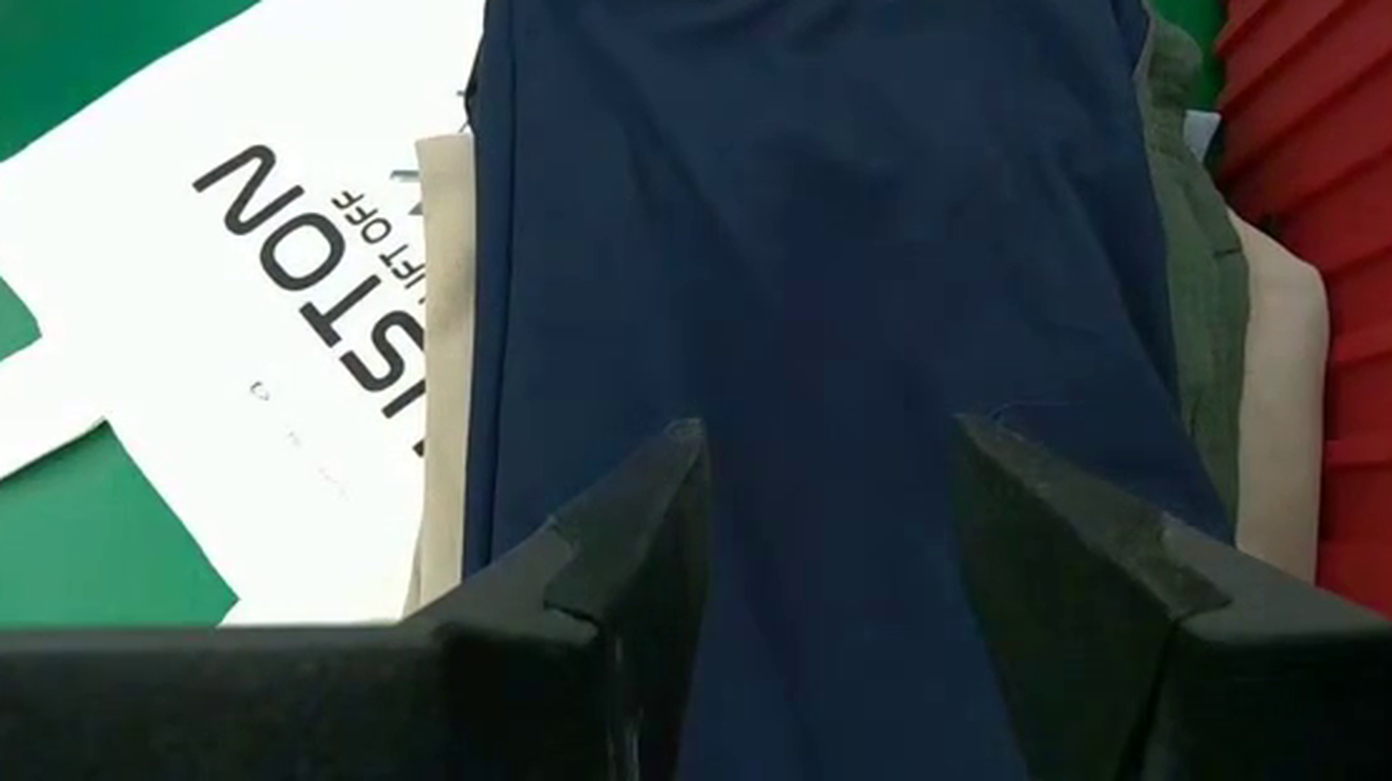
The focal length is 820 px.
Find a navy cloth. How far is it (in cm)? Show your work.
Location: (824, 251)
Edges: (475, 407), (1167, 314)
Span in the image = √((1167 - 475)² + (407 - 314)²) = 698 px
Actual span ≈ 18.1 cm
Distance from the camera = focal length · actual span / span in the image = 820 · 18.1 / 698 = 21.3 cm
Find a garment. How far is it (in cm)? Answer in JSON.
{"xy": [1285, 341], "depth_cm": 24.8}
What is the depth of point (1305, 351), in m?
0.25
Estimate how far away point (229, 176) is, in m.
0.32
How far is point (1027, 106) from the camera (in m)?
0.22
